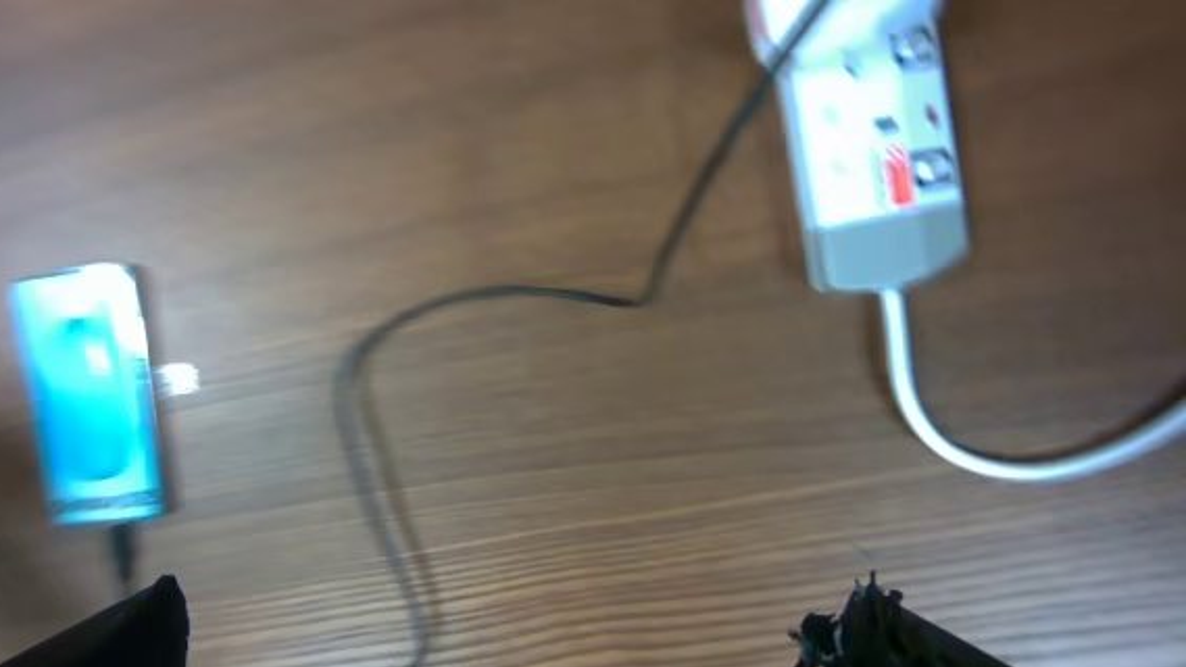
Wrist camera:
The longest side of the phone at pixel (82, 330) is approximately 0.146 meters.
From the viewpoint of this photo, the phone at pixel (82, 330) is 0.378 meters away.
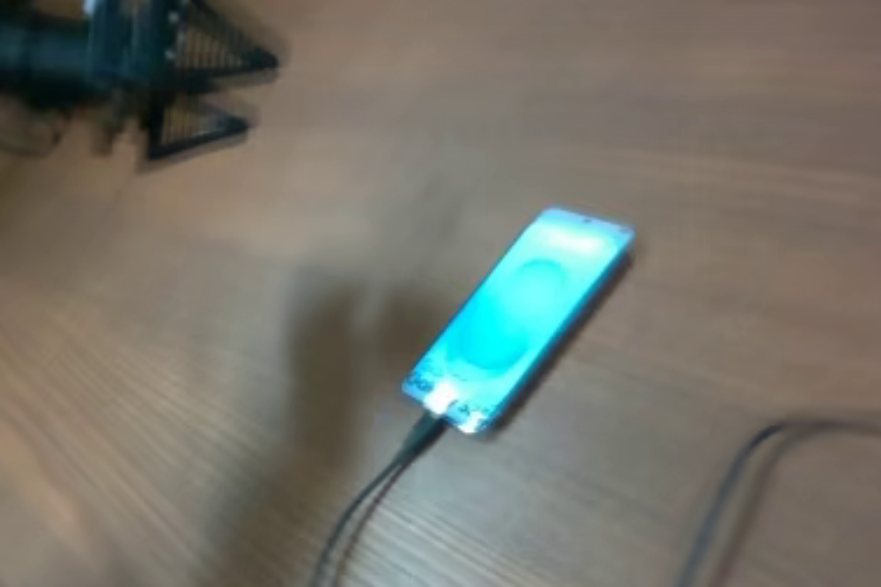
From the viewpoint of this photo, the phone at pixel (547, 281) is 0.455 meters away.
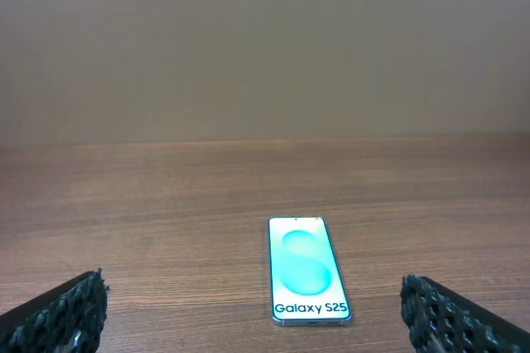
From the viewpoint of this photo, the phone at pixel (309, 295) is 0.294 meters away.
